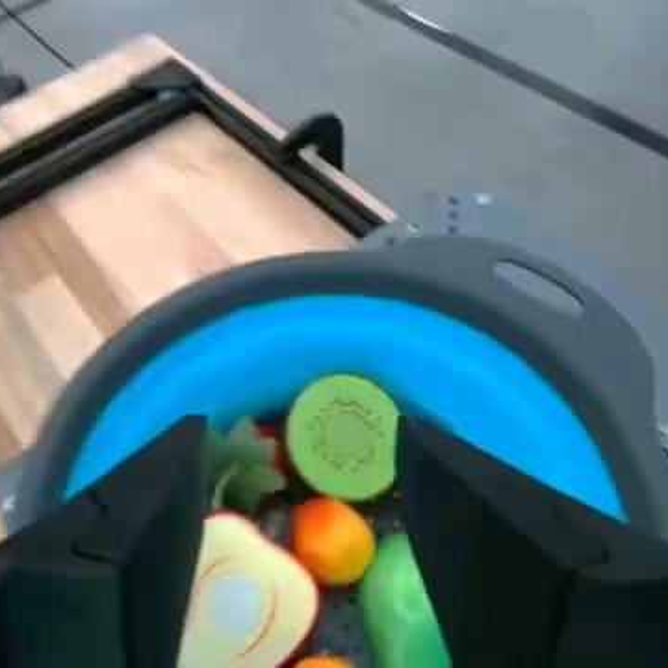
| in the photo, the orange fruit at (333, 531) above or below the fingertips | Below. |
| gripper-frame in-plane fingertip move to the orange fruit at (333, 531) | Right by 2 centimetres; down by 9 centimetres. |
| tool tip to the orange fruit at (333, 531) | 13 centimetres. |
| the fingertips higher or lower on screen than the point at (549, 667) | Higher. |
